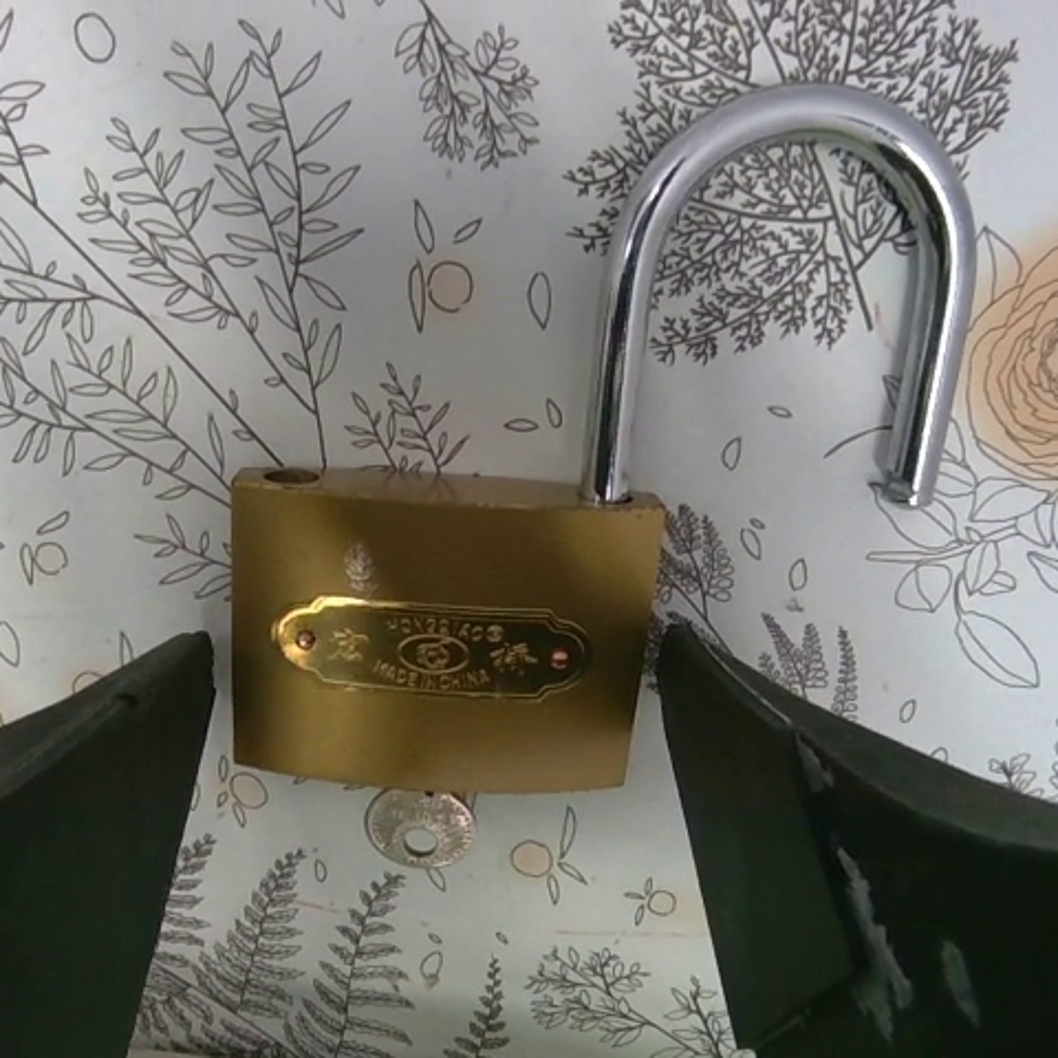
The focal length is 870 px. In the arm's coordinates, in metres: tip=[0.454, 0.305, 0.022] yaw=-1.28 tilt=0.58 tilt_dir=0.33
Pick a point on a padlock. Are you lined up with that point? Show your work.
Padlock: at (439, 629)
Spot straight below the gripper: (435, 650)
Offset right in the image: about 0.001 m
Offset up in the image: about 0.010 m
Image right, in the arm's axes = (cos(yaw), sin(yaw)) = (cos(-1.28), sin(-1.28)) = (0.287, -0.958)
Image up, in the arm's axes = (-sin(yaw), cos(yaw)) = (0.958, 0.287)
Move = offset right * image right + offset up * image up = 0.001 * (0.287, -0.958) + 0.010 * (0.958, 0.287) = (0.010, 0.002) m
Goal = tip + move = (0.454, 0.305) + (0.010, 0.002) = (0.464, 0.307) m
Distance to move = sqrt(0.010^2 + 0.002^2) = 0.010 m
Lined up (within 0.02 m)? 0.010 < 0.02, so yes
